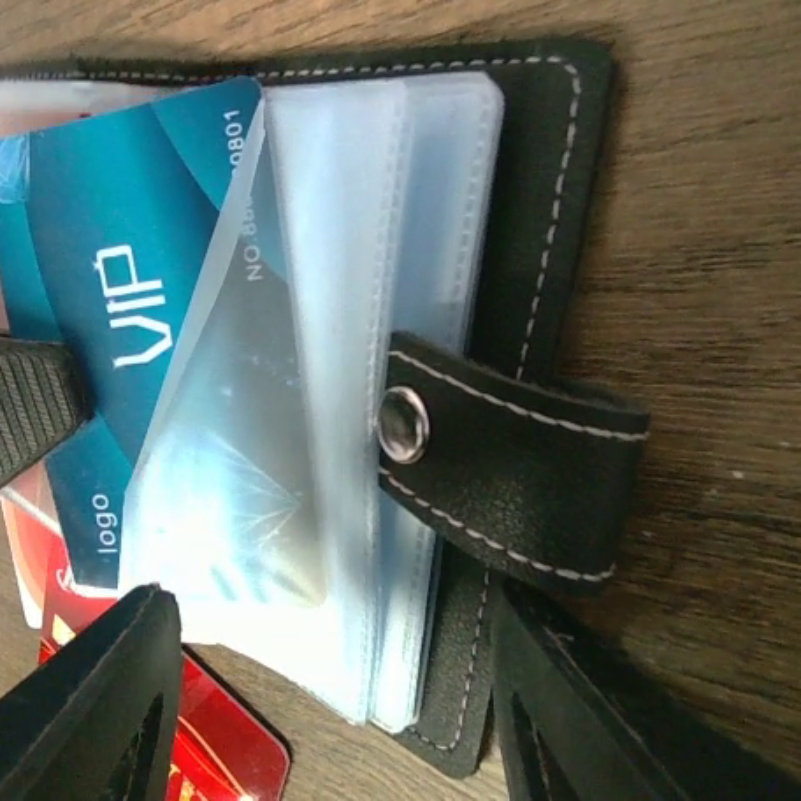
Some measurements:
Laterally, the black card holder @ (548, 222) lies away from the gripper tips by 1.0 in right.
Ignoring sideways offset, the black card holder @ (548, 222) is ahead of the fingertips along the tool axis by 0.6 in.
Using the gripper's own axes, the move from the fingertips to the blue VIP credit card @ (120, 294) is 1.5 in left, 1.4 in up and 1.6 in forward.
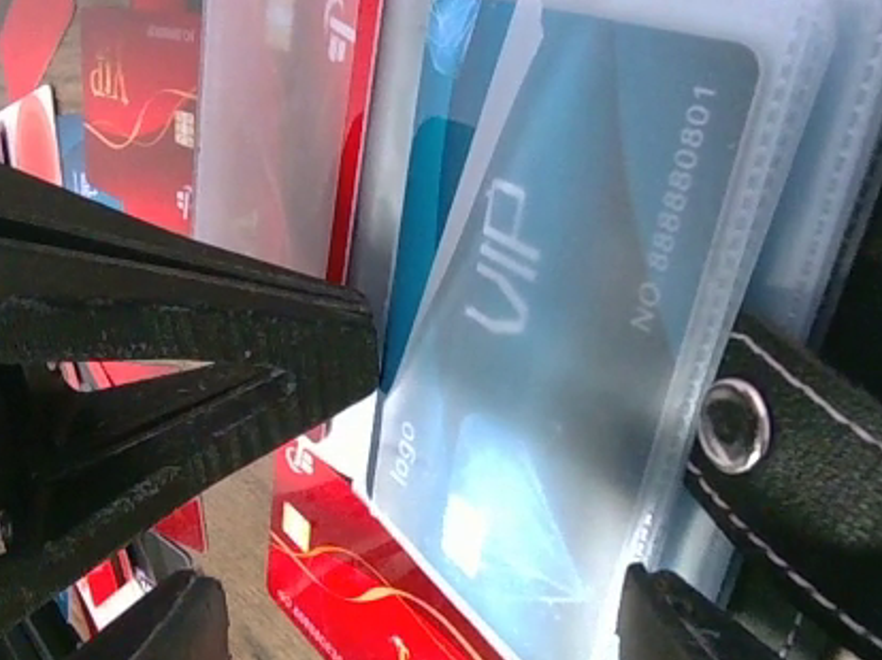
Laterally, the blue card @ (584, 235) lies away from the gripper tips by 0.7 in right.
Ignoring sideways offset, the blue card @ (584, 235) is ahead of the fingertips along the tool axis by 0.9 in.
